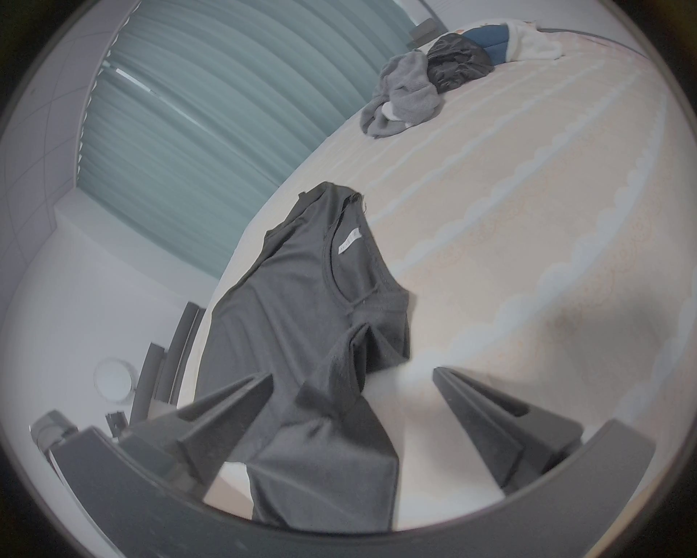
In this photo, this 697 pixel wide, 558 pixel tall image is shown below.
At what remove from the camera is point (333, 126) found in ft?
3.906

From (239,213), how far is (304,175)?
4.456 feet

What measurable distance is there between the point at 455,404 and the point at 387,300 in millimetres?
80

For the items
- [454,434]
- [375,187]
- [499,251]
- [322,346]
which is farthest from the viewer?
[375,187]

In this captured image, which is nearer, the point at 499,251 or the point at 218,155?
the point at 499,251

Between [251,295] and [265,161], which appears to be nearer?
[251,295]

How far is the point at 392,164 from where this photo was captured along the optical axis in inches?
9.49

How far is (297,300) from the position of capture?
22.4 centimetres

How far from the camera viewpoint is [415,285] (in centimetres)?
13.1

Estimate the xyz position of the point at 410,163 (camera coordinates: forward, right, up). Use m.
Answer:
(0.214, 0.081, 0.150)

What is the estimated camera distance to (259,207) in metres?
1.644

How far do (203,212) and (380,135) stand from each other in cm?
203.7

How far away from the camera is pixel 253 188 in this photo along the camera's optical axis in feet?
4.903

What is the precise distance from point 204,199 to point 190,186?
0.187 m

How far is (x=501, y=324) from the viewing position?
81mm

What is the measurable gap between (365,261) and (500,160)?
0.159 metres

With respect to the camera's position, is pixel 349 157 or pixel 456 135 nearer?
pixel 456 135

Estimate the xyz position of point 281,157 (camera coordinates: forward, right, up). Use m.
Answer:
(1.327, -0.538, 0.997)

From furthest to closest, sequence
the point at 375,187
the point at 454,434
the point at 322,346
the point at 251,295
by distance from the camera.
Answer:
the point at 251,295
the point at 375,187
the point at 322,346
the point at 454,434

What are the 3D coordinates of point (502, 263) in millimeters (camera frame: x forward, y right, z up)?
(94, 94, 9)

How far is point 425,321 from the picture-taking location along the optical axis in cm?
11.3

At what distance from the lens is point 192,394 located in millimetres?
428

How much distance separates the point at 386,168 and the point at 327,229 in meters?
0.125
